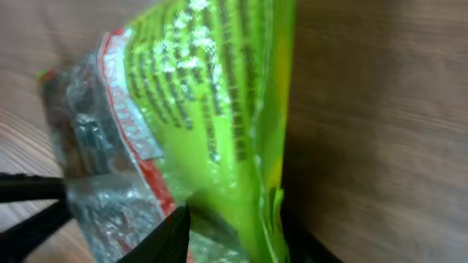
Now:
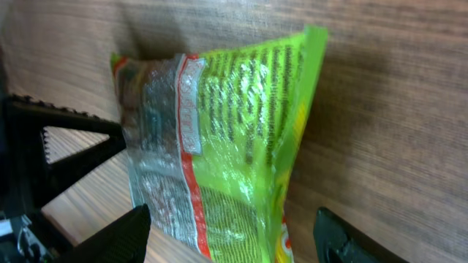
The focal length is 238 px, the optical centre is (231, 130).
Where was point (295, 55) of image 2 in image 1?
out of view
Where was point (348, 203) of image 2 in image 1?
[389, 200]
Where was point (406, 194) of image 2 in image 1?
out of view
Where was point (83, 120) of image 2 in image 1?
moved
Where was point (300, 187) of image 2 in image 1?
[312, 181]
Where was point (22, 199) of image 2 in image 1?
moved
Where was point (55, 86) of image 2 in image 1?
out of view
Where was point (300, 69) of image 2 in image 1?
out of view
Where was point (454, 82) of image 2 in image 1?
out of view
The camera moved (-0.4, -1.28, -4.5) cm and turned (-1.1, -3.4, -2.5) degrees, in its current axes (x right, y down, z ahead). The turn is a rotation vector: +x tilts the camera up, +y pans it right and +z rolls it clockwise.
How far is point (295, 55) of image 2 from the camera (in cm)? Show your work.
Match in image 1: out of view, so can't triangulate
Estimated depth: about 9.1 cm
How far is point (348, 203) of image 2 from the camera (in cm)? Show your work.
Match in image 1: (389, 200)
Lens distortion: small
Without the rotation = (389, 200) rotated by (1.1, 3.4, 2.5) degrees = (406, 205)
Shift in x = 406 - 348 = 58 px
Pixels from centre = 406 - 231 = 175 px
Depth = (focal length * move right - pixels from centre * move ahead) / shift = (238 * (-0.4) - 175 * (-4.5)) / 58 = (-95.2 - (-787.5)) / 58 = 692.3 / 58 = 11.9 cm
